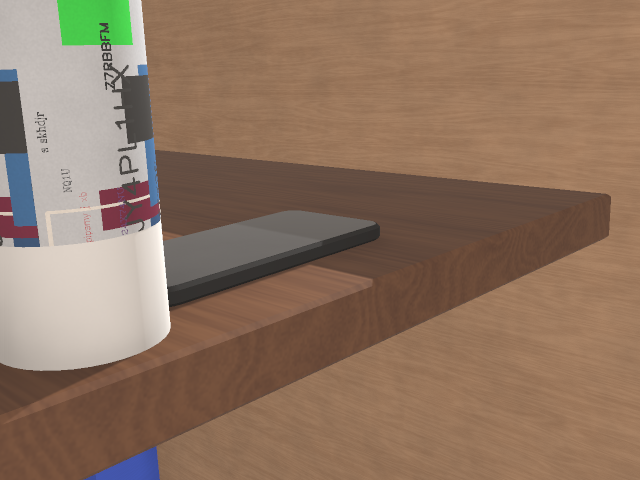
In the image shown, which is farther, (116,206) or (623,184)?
(623,184)

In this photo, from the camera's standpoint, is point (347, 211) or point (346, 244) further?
point (347, 211)

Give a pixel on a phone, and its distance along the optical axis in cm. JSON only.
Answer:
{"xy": [256, 250], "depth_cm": 33.2}

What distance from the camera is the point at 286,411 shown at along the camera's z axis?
1162 mm

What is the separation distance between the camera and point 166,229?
42.1 centimetres

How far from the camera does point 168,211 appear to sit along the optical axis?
1.551 feet

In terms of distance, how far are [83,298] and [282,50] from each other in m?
0.832

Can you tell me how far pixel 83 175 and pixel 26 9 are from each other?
1.91 inches

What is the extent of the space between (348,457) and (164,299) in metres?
0.886

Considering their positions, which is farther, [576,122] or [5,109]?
[576,122]

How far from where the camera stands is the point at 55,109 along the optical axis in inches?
8.29

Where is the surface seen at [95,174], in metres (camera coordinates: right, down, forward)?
(-0.068, -0.020, 0.220)

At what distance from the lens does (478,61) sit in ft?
2.630

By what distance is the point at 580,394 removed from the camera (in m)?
0.795

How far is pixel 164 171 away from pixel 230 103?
477 millimetres

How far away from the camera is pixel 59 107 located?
21.1 cm

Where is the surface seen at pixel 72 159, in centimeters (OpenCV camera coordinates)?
(-7.3, -2.4, 21.5)

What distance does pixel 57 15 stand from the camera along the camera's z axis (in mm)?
206
